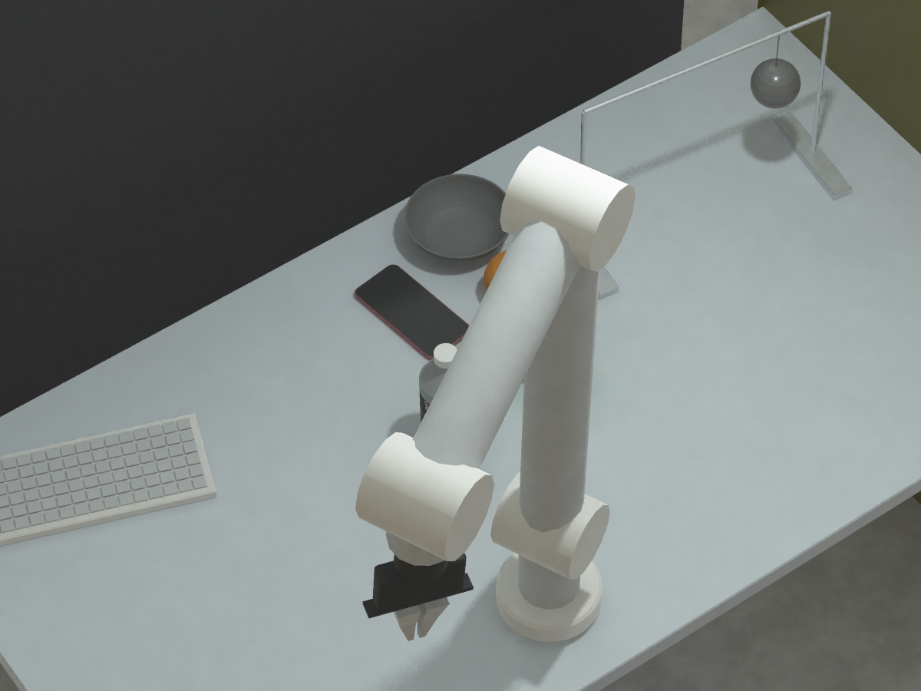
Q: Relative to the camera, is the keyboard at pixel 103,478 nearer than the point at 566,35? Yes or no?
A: Yes.
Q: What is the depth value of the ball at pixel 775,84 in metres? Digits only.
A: 3.97
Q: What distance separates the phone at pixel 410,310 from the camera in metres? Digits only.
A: 4.01
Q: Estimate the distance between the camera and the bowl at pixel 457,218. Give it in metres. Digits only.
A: 4.11
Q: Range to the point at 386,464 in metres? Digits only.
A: 3.09
